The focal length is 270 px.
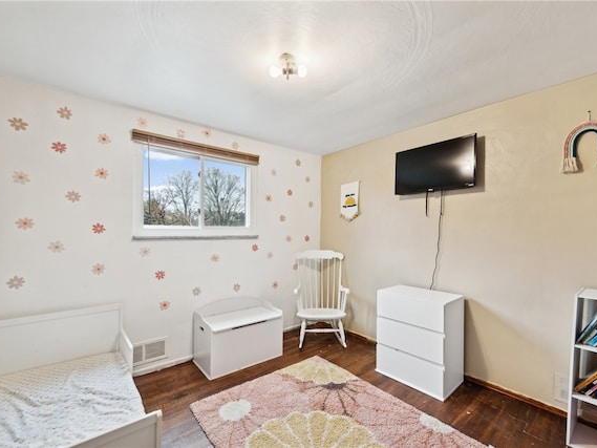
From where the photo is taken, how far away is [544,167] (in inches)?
73.8

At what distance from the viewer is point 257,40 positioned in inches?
57.9

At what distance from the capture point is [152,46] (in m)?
1.54

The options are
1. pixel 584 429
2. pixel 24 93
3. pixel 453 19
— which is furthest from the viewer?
pixel 24 93

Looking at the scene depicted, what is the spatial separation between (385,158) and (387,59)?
1.42m

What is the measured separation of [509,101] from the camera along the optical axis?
2.04 metres

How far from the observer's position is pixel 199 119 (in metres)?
2.53

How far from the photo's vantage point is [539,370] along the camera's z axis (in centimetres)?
189

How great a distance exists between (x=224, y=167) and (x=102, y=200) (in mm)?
1137

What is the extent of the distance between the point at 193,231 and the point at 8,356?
1.44 m

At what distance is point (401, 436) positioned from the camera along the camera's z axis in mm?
1626

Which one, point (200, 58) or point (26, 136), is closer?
point (200, 58)

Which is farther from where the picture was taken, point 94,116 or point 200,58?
point 94,116

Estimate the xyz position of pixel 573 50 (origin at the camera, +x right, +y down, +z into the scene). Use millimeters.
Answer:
(1533, -964, 1470)

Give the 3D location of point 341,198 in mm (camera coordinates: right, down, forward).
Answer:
(549, -317, 3430)

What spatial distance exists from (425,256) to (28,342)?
3.11 metres

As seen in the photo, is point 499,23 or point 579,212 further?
point 579,212

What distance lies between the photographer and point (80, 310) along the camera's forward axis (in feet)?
6.76

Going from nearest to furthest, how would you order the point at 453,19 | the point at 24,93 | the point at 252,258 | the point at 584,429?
1. the point at 453,19
2. the point at 584,429
3. the point at 24,93
4. the point at 252,258

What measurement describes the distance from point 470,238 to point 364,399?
5.03ft

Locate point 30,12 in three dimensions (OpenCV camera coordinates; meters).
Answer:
(-1.26, -1.00, 1.33)

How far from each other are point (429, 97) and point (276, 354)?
8.60 ft

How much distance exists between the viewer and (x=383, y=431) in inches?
65.7
